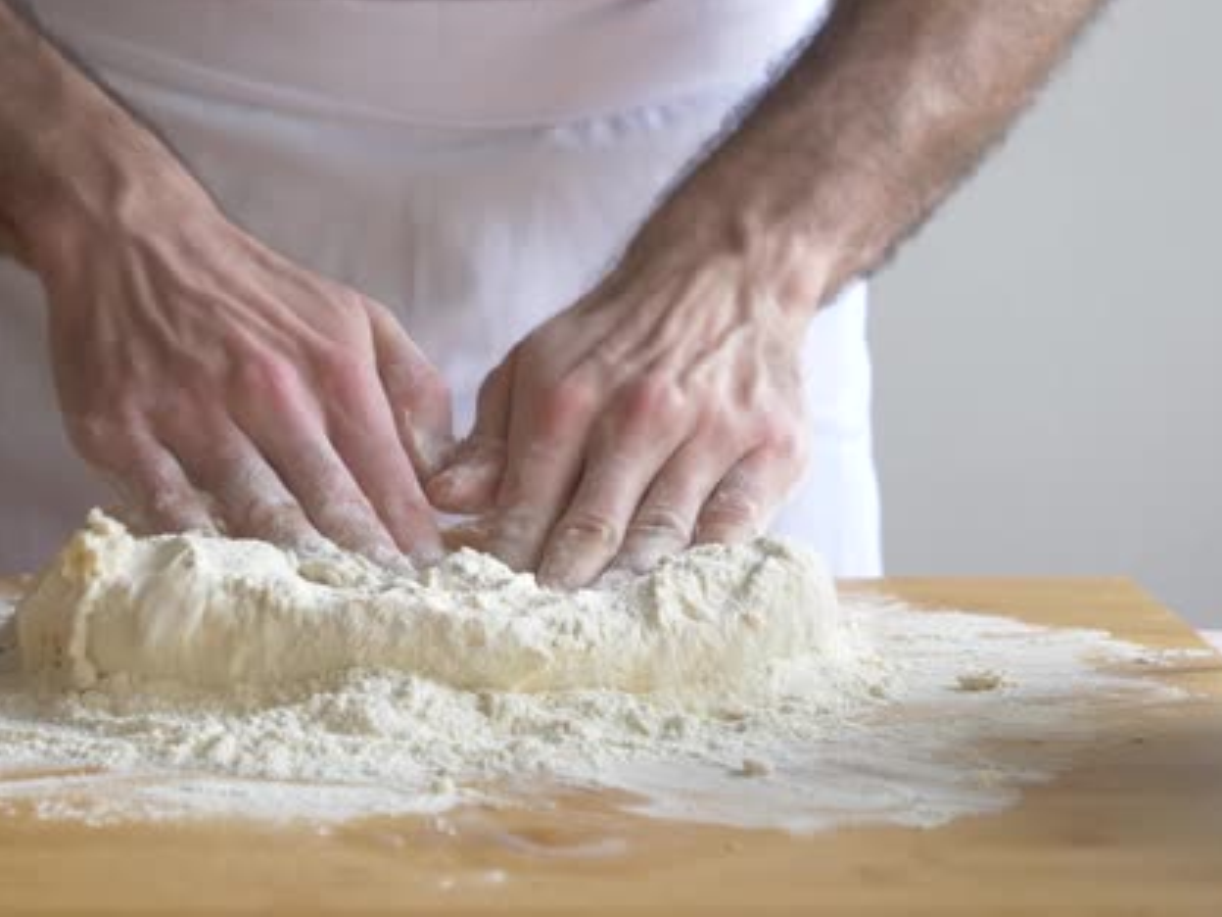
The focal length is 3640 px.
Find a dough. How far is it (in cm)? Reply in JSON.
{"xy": [409, 618], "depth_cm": 130.6}
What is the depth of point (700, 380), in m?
1.489
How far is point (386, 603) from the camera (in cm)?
131.3
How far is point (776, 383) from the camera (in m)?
1.518
